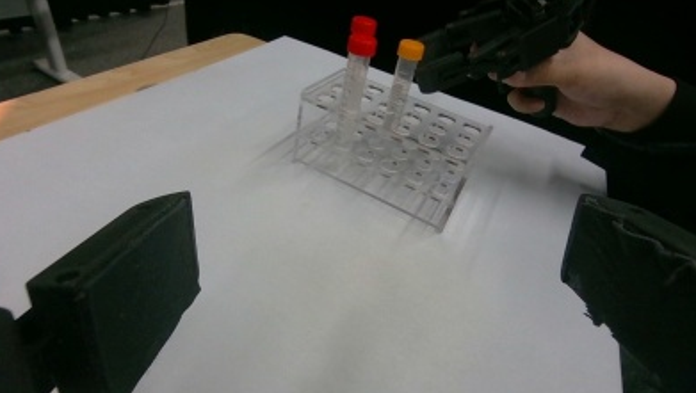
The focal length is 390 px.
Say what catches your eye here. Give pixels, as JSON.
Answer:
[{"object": "clear tube rack", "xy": [412, 171]}]

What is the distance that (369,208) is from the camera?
33.9cm

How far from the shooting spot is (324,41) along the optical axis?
46.03 inches

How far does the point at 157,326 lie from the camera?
72 millimetres

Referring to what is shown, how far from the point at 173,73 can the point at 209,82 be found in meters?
0.080

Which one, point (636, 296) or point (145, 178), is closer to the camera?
point (636, 296)

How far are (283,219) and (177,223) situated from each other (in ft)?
0.768

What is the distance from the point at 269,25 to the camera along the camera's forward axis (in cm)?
132.3

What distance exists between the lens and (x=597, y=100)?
1.076 feet

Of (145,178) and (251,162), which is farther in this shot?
(251,162)

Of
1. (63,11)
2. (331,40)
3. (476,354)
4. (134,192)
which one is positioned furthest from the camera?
(63,11)

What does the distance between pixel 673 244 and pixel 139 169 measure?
34.9 centimetres

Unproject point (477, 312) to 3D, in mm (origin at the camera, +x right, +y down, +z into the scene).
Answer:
(92, 82, 275)

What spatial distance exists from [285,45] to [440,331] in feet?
1.624

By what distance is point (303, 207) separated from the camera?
325 mm

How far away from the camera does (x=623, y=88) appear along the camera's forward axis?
1.053 feet

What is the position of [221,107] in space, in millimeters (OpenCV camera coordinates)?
(-140, -98, 424)

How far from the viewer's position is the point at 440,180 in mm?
312
